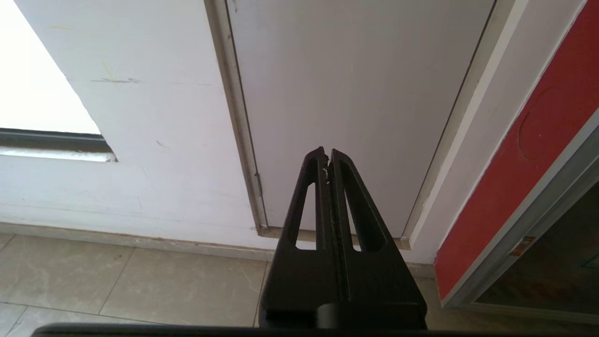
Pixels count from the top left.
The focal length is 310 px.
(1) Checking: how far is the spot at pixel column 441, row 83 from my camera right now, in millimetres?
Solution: 669
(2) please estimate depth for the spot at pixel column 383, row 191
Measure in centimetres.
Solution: 94.7
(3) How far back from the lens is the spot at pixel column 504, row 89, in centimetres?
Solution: 62.4
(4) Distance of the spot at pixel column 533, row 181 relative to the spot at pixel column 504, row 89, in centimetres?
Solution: 19.6
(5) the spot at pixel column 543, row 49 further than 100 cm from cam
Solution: no
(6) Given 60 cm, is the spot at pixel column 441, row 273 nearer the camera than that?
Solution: no
